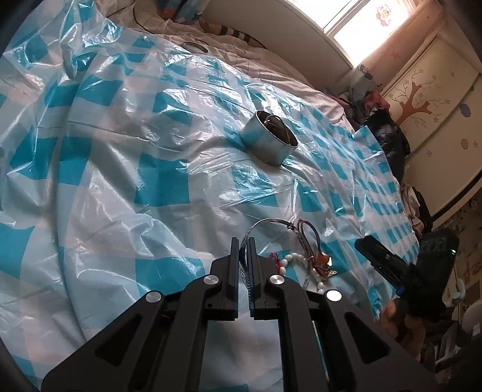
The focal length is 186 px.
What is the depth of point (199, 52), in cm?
47.7
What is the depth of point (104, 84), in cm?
15.8
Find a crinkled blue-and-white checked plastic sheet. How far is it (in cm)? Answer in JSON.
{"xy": [135, 157], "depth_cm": 16.2}
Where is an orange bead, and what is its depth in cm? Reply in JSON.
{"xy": [324, 260], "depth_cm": 21.0}
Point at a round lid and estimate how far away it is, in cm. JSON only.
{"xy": [194, 46], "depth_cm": 48.3}
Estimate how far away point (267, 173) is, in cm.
26.9
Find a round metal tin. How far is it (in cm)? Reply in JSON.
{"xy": [269, 139], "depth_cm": 27.7}
